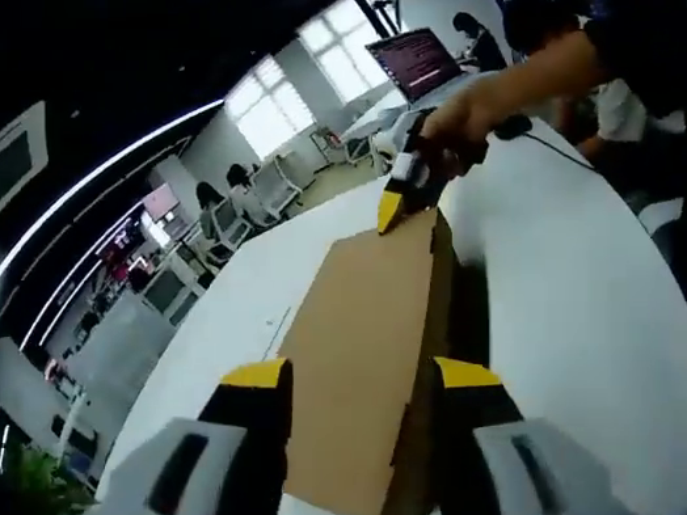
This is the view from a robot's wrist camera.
* **the surface at (332, 100) / the white table at (572, 343) distance:** 5344 millimetres
* **measured depth of the surface at (240, 130):** 5401 millimetres
* **the surface at (290, 57) observed depth:** 4207 millimetres
* **camera depth of the laptop at (421, 55):** 697 millimetres
* **sensor-to-plain brown cardboard shoe box at (363, 357) distance:** 206 millimetres
